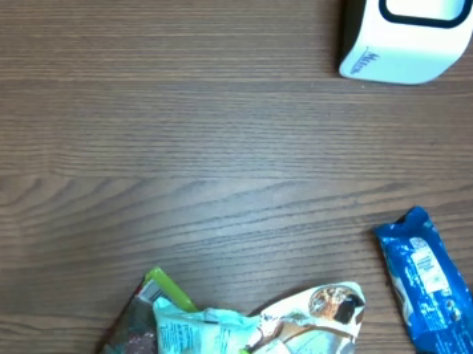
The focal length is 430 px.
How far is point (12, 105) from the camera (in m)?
0.393
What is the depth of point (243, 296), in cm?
38.8
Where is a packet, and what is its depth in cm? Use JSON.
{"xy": [441, 314], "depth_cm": 36.0}
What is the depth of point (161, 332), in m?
0.327
